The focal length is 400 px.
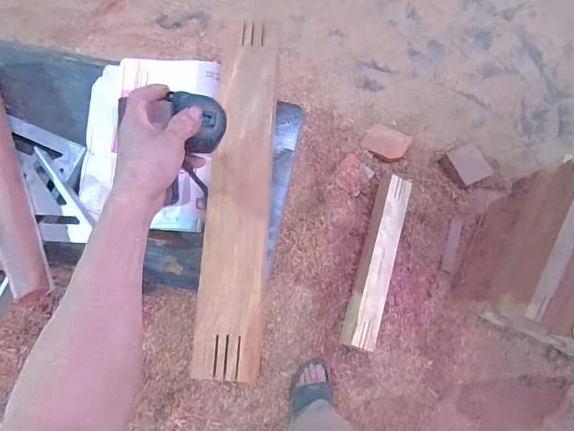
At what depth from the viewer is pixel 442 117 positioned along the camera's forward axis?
4.680 ft

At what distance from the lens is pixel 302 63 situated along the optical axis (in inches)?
58.01

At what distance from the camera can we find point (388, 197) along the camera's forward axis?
126.0 centimetres

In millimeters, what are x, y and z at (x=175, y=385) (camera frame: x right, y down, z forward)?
(-329, 503, 1180)

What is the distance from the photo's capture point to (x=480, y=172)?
1.351 m

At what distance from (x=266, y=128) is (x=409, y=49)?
116.3 centimetres

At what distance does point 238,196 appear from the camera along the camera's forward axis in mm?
516

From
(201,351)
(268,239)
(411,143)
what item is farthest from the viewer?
(411,143)

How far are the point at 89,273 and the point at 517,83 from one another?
5.136ft

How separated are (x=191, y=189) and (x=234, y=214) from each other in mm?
99

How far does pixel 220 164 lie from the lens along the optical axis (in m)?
0.527

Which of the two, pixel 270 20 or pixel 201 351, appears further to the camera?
pixel 270 20

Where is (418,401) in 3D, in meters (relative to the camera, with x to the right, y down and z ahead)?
(0.397, 0.561, 1.204)

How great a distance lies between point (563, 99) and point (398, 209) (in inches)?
29.97

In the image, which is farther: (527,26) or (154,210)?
(527,26)

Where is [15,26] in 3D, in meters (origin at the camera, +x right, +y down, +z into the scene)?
(-0.987, -0.687, 1.450)

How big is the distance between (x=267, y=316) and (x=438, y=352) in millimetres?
545

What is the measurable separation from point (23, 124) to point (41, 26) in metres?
1.132

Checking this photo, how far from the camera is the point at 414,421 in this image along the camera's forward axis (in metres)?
1.193

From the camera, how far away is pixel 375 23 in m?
1.492

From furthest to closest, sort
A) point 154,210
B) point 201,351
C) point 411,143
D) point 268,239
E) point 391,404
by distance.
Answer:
point 411,143 → point 391,404 → point 268,239 → point 201,351 → point 154,210

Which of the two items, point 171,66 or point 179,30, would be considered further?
point 179,30

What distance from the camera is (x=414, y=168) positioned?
136.2 cm
